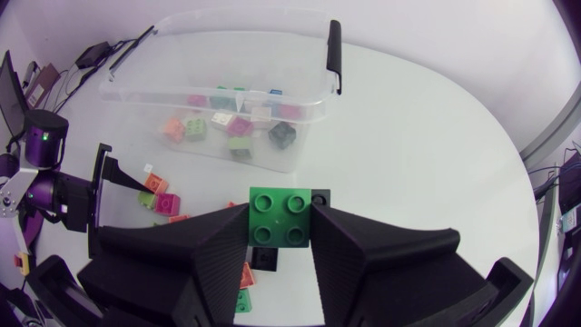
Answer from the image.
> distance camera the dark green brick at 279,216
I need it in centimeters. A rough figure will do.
10 cm.
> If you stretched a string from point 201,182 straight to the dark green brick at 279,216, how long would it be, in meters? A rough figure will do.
0.24 m.
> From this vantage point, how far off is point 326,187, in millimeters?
294 mm.
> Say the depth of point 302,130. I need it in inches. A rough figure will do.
7 in.
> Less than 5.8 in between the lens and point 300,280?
Nope.
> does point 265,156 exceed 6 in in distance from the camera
Yep.
